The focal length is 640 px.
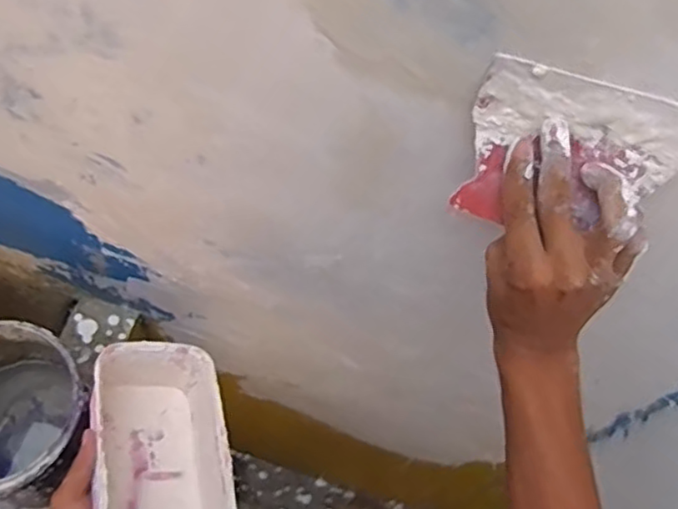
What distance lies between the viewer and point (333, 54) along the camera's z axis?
42.0 centimetres

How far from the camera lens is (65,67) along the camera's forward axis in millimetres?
495

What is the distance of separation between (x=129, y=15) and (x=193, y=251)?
12.86 inches

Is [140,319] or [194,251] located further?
[140,319]

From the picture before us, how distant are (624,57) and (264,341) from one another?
621mm

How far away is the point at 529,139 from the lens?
41.3 cm

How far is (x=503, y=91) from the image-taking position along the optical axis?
1.313 feet

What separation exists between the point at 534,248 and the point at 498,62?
0.370ft

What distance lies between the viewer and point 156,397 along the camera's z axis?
62.7cm

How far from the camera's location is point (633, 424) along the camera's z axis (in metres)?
0.776

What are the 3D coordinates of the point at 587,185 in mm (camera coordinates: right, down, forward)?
(148, -41, 406)

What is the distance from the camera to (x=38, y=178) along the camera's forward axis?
656mm

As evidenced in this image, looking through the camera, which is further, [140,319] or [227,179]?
[140,319]

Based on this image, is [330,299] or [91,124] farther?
[330,299]

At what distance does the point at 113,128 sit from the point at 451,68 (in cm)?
30.4

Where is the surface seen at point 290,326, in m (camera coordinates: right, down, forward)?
(-0.064, 0.093, 0.820)

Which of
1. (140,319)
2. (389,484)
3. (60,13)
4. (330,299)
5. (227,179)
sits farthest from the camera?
(389,484)

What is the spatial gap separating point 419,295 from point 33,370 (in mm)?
541

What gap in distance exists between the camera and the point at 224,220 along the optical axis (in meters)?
0.643

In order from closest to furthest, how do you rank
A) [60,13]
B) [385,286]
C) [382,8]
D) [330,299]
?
[382,8] < [60,13] < [385,286] < [330,299]

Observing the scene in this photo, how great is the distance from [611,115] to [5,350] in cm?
70.0

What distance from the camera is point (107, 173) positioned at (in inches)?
24.12

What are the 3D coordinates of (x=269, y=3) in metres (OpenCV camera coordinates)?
(-0.043, -0.152, 0.395)
